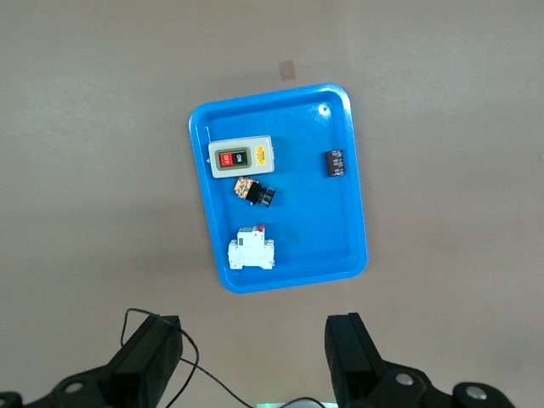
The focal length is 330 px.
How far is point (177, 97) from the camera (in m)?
0.548
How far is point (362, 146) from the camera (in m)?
0.561
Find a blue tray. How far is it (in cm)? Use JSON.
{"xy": [314, 223], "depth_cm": 59.1}
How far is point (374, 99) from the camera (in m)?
0.545
